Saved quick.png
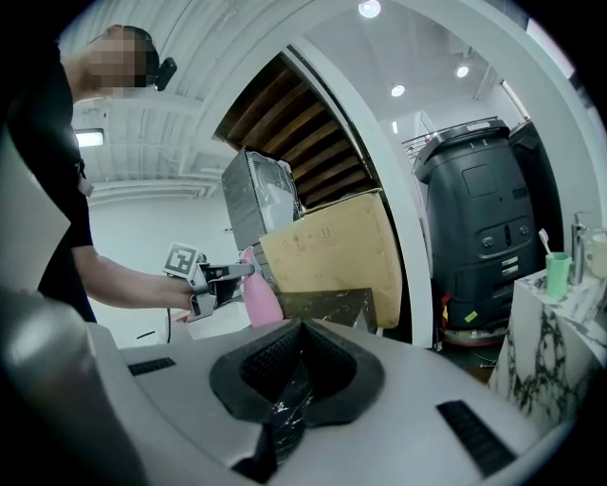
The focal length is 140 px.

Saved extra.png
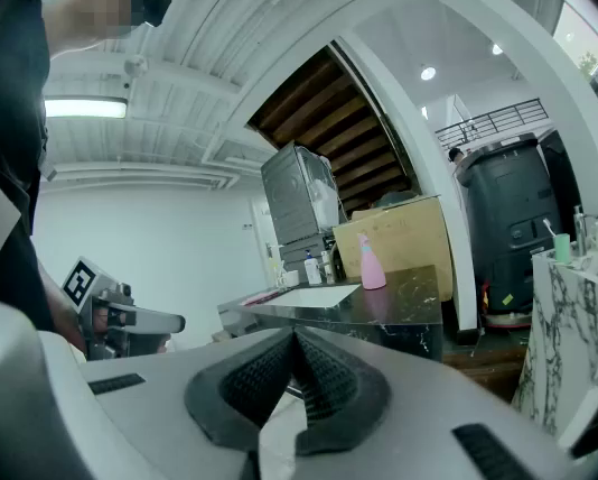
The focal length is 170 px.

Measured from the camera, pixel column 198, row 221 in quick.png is 2.3 m away.
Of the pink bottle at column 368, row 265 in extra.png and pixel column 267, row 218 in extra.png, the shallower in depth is the pink bottle at column 368, row 265 in extra.png.
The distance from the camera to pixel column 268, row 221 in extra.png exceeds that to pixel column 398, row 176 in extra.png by 1.2 m.
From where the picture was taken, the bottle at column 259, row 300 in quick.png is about 0.3 m away.
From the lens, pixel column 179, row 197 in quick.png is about 2.1 m away.
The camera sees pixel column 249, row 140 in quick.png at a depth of 1.6 m.
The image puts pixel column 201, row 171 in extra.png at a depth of 2.2 m.
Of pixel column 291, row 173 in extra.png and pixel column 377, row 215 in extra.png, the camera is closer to pixel column 377, row 215 in extra.png.
